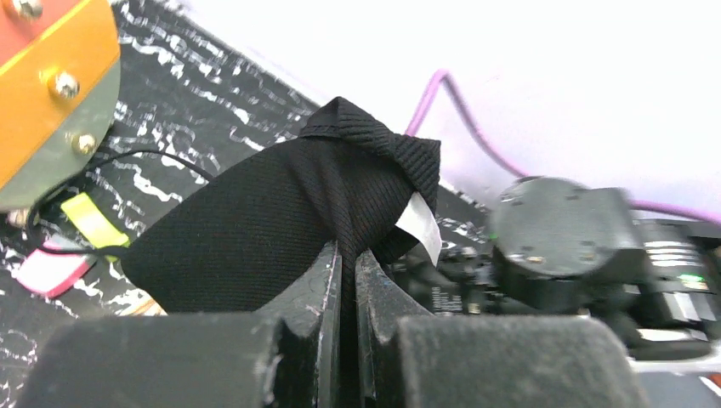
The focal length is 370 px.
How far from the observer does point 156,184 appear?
0.45m

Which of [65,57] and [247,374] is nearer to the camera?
[247,374]

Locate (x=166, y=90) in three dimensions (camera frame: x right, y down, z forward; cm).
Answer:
(-27.2, -17.0, 52.9)

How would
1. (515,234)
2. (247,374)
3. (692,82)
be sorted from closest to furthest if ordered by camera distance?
1. (247,374)
2. (515,234)
3. (692,82)

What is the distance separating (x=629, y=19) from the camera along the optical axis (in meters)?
0.39

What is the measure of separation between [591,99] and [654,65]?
0.07 m

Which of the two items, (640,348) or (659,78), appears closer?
(640,348)

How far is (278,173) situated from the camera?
5.73 inches

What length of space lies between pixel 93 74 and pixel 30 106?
8.6 centimetres

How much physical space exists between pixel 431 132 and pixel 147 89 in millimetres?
431

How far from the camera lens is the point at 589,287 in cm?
18.2

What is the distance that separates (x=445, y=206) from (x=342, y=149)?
470 millimetres

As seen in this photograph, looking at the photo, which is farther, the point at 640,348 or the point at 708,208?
the point at 708,208

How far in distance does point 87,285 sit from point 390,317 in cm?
40.1

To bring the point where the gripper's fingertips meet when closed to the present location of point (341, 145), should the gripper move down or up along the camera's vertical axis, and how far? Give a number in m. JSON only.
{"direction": "up", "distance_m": 0.043}

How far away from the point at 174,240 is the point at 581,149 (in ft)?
1.76

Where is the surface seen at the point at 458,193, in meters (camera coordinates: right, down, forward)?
(0.177, -0.024, 0.623)

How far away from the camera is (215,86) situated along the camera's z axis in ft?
1.85

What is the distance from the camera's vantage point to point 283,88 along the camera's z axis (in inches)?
23.97

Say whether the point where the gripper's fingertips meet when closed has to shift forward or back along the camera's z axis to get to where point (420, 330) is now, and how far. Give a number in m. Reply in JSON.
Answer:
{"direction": "back", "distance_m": 0.116}

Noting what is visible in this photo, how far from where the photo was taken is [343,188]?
0.449 ft

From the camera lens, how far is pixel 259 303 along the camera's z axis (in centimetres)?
14.2

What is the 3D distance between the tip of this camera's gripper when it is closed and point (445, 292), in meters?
0.12

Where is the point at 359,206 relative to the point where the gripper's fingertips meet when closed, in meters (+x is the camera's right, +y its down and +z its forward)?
(0.004, -0.019, -0.014)

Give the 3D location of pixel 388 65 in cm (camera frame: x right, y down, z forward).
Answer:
(5.3, -21.8, 56.1)

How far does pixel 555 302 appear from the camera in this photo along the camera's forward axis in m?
0.19

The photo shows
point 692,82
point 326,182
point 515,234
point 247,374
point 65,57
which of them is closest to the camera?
point 247,374
